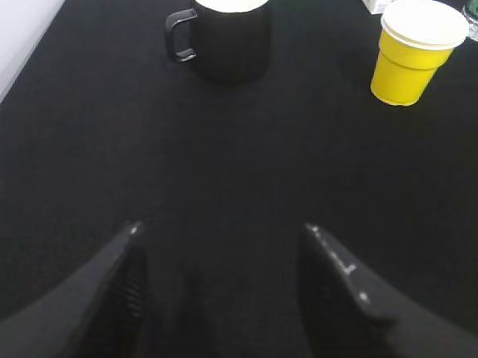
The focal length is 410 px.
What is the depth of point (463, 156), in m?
0.368
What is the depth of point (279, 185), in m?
0.349
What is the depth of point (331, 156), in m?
0.369
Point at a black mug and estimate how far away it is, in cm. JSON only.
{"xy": [224, 21], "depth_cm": 38.6}
